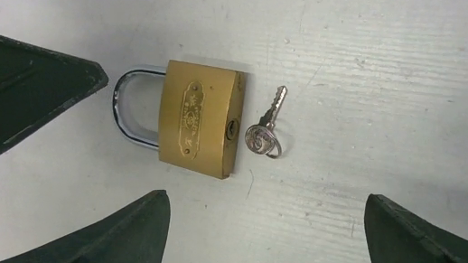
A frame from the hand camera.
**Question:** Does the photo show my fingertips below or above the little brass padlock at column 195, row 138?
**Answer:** Below

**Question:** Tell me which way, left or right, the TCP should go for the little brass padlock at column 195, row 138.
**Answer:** Left

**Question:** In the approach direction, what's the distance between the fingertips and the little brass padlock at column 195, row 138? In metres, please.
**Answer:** 0.079 metres

